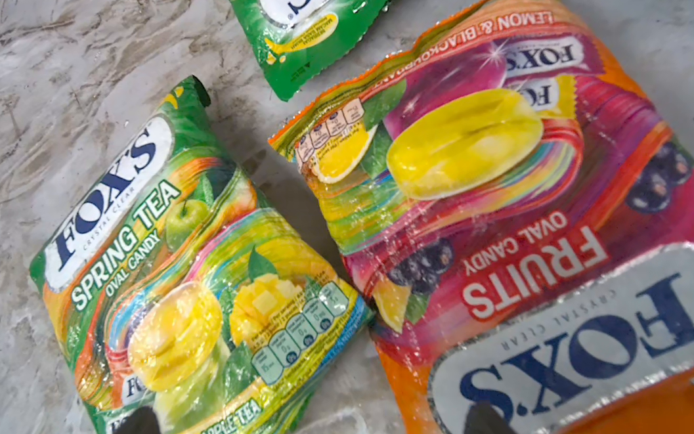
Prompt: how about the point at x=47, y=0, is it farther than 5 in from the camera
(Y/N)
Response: Y

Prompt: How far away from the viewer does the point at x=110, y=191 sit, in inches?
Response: From the lens, the point at x=110, y=191 is about 7.9 in away.

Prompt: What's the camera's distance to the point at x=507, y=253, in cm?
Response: In this image, the depth of the point at x=507, y=253 is roughly 15.3 cm.

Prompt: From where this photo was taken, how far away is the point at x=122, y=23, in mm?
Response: The point at x=122, y=23 has a depth from the camera of 271 mm.

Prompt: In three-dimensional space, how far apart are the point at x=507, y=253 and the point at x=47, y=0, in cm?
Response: The direct distance between the point at x=507, y=253 and the point at x=47, y=0 works out to 35.0 cm.

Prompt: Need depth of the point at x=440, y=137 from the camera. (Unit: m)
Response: From where the picture was taken, the point at x=440, y=137 is about 0.159 m away.

